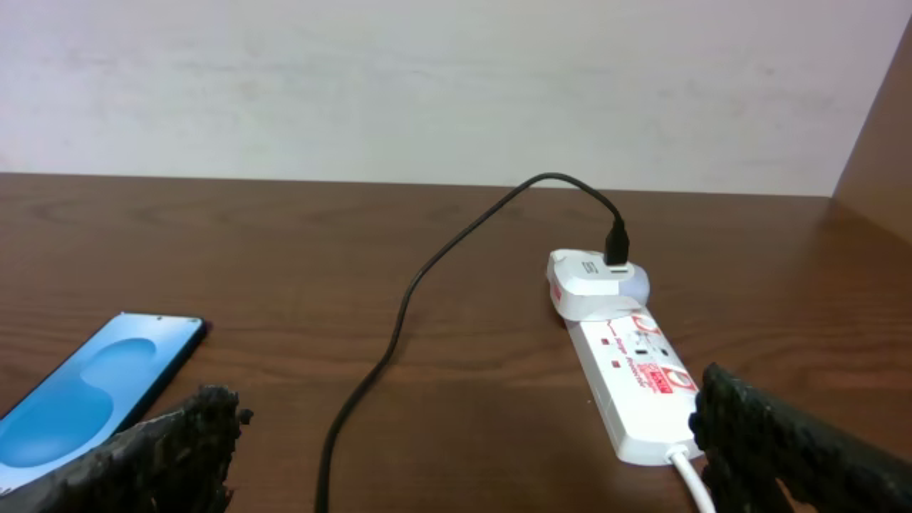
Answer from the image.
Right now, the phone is 30 centimeters from the gripper tips.
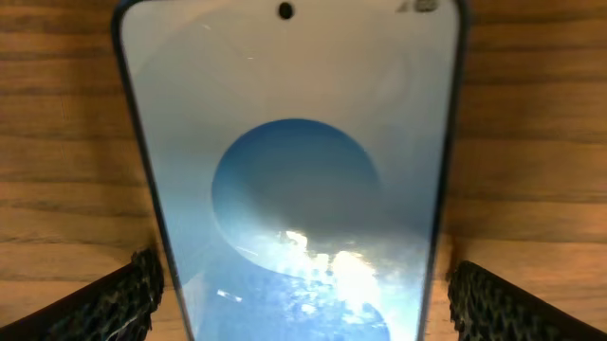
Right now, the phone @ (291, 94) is 6 centimeters from the gripper tips.
